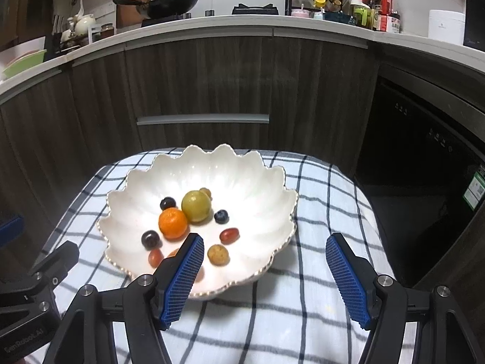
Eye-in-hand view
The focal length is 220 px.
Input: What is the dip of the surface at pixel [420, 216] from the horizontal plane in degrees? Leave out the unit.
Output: 89
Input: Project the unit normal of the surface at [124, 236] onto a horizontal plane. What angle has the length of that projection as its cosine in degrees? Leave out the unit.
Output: 34
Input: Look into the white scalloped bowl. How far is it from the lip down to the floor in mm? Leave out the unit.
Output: 60
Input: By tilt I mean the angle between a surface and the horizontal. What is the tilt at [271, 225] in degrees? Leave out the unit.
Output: 43
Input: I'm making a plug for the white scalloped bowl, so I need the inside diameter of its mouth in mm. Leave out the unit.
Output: 267
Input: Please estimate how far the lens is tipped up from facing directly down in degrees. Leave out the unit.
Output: 52
